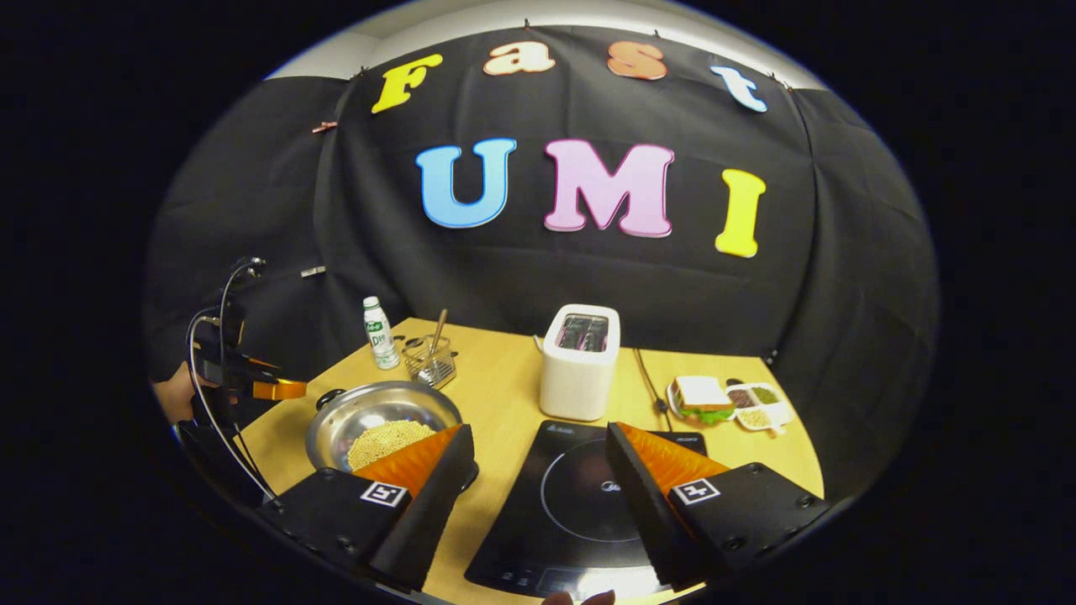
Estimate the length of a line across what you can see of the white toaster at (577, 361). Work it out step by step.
Physical size ~ 11.7 cm
Endpoints: (543, 357), (615, 366)
Size in pixels = sqrt((615 - 543)**2 + (366 - 357)**2) = 73 px
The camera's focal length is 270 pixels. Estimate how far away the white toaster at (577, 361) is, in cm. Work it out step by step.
Depth = focal length * physical size / size in pixels = 270 * 11.7 / 73 = 43.3 cm
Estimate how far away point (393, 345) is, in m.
0.622
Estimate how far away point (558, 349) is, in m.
0.437
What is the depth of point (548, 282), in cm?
83.5
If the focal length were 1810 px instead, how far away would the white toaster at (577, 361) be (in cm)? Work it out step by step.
Depth = focal length * physical size / size in pixels = 1810 * 11.7 / 73 = 290.1 cm
